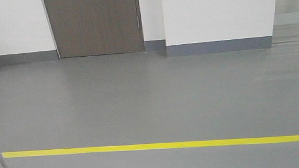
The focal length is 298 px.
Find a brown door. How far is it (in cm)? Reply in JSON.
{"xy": [94, 22], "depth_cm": 302.0}
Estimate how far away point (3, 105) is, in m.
2.389
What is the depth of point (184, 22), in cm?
270.5
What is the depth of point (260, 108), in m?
1.868
